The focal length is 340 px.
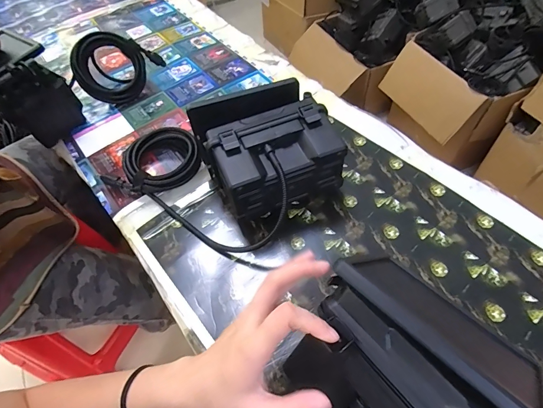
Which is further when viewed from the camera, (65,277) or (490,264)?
(65,277)

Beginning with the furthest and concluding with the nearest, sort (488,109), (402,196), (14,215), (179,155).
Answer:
1. (488,109)
2. (14,215)
3. (179,155)
4. (402,196)

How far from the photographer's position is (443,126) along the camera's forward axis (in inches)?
47.70

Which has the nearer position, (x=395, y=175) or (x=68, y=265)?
(x=395, y=175)

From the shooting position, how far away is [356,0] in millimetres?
1448

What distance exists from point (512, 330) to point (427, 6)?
1284mm

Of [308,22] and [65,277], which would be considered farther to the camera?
[308,22]

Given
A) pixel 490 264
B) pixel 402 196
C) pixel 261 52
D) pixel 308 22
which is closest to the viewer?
pixel 490 264

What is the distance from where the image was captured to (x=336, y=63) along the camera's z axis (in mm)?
1507

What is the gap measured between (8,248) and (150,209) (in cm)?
33.9

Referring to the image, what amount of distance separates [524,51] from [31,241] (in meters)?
1.458

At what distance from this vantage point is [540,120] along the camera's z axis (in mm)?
1029

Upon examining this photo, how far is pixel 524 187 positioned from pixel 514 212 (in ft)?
2.713

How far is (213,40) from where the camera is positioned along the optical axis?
757 mm

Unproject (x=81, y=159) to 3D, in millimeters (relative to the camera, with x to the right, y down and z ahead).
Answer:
(-316, -73, 571)

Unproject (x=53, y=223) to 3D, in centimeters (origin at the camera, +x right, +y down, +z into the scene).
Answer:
(-44.1, 4.0, 69.6)

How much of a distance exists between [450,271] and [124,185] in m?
0.469

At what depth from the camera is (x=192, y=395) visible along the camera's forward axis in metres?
0.279

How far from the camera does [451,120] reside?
1.186 m

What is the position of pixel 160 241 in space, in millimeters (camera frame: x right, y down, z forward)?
(-156, 53, 486)

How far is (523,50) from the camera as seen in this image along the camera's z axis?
1.104 m

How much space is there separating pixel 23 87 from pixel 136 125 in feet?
0.548

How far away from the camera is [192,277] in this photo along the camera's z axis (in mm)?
447
